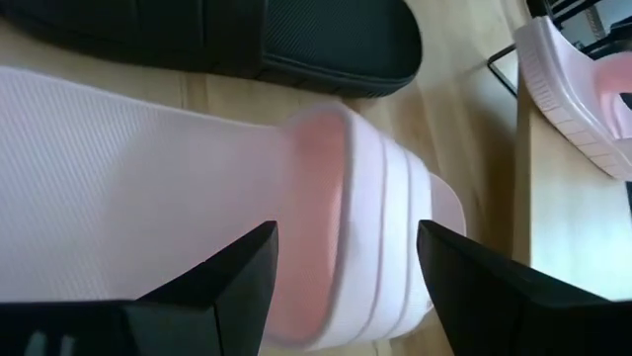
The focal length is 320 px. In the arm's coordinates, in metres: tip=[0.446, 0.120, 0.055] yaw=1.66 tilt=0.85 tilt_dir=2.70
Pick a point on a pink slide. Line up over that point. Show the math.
Pink slide: pixel (141, 181)
Going straight down, the gripper lands at: (275, 252)
Error right in the image ≈ -0.066 m
Error up in the image ≈ 0.026 m
Image right, in the arm's axes = (cos(yaw), sin(yaw)) = (cos(1.66), sin(1.66)) = (-0.089, 0.996)
Image up, in the arm's axes = (-sin(yaw), cos(yaw)) = (-0.996, -0.089)
Move = error right · image right + error up · image up = -0.066 · (-0.089, 0.996) + 0.026 · (-0.996, -0.089) = (-0.020, -0.068) m
New position = tip + move = (0.446, 0.120) + (-0.020, -0.068) = (0.426, 0.052) m
Distance to move = √((-0.020)² + (-0.068)²) = 0.071 m
Lined up to begin with (within 0.02 m)? 0.071 ≥ 0.02, so no
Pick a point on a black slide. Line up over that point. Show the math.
Black slide: pixel (337, 47)
Going straight down, the gripper lands at: (275, 252)
Error right in the image ≈ 0.023 m
Error up in the image ≈ 0.122 m
Image right, in the arm's axes = (cos(yaw), sin(yaw)) = (cos(1.66), sin(1.66)) = (-0.089, 0.996)
Image up, in the arm's axes = (-sin(yaw), cos(yaw)) = (-0.996, -0.089)
Move = error right · image right + error up · image up = 0.023 · (-0.089, 0.996) + 0.122 · (-0.996, -0.089) = (-0.124, 0.012) m
New position = tip + move = (0.446, 0.120) + (-0.124, 0.012) = (0.322, 0.132) m
Distance to move = √((-0.124)² + 0.012²) = 0.125 m
Lined up to begin with (within 0.02 m)? 0.125 ≥ 0.02, so no
